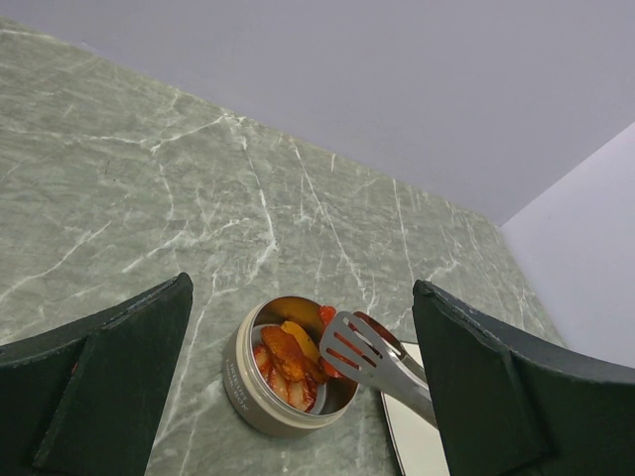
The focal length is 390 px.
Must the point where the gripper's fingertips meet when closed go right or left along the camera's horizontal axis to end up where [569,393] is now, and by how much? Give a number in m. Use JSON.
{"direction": "right", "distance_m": 0.043}

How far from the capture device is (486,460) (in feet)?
0.28

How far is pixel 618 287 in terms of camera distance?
2.416 feet

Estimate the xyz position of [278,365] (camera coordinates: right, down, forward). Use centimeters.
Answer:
(-3.1, 10.2, 31.7)

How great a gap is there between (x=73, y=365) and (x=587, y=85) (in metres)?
0.89

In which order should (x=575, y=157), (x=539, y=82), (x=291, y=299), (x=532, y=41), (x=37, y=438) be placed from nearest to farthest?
(x=37, y=438) < (x=291, y=299) < (x=532, y=41) < (x=539, y=82) < (x=575, y=157)

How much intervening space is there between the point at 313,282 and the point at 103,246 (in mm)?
227

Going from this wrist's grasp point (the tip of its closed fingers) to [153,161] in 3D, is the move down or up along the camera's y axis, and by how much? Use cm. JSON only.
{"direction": "up", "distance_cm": 10.9}

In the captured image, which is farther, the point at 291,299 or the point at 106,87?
the point at 106,87

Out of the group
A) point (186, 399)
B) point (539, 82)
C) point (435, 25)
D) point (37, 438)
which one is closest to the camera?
point (37, 438)

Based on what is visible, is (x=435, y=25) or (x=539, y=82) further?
(x=539, y=82)

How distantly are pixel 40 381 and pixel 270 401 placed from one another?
237mm

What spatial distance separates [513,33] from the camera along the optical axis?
60.5cm

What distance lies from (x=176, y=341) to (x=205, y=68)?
0.52 m

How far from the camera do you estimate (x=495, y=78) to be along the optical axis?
0.66 metres

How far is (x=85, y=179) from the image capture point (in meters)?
0.38

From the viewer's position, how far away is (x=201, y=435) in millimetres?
293

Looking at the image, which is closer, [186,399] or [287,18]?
[186,399]

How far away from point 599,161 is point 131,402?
993 mm

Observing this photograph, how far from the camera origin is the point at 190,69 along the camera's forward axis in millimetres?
556

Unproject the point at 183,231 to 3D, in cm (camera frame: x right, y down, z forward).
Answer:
(-13.9, -1.0, 40.6)

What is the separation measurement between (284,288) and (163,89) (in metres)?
0.34

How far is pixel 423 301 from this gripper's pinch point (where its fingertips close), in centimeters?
4.6

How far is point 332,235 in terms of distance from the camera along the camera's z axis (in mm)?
547

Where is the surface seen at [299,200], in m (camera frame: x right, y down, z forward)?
(-0.024, -0.057, 0.556)

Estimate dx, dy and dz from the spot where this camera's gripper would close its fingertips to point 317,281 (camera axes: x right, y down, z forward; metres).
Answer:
(0.007, 0.031, 0.321)

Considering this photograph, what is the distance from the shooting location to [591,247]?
79.2 cm
